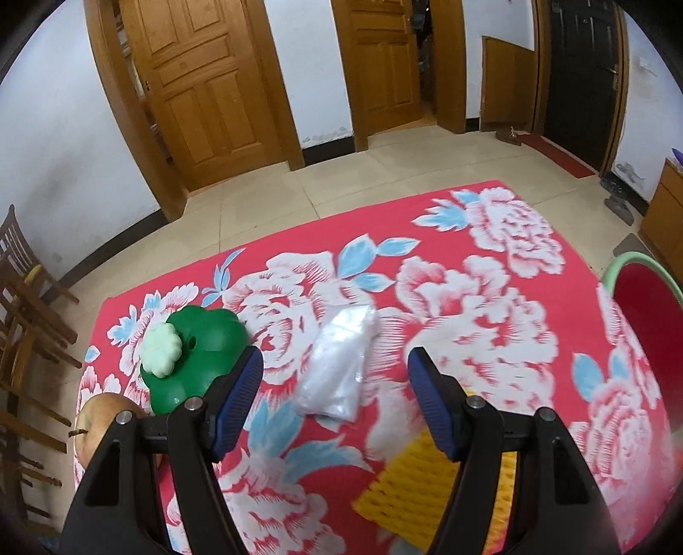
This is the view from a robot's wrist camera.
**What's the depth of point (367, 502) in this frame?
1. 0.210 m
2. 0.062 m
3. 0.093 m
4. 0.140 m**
3

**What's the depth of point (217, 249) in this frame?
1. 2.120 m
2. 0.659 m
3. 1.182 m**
3

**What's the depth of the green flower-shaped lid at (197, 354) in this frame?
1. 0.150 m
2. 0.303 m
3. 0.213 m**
1

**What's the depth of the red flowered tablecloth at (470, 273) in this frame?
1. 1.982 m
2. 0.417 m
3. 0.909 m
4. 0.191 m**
4

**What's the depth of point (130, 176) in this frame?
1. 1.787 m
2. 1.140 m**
2

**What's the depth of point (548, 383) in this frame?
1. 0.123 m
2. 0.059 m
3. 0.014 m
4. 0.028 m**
1

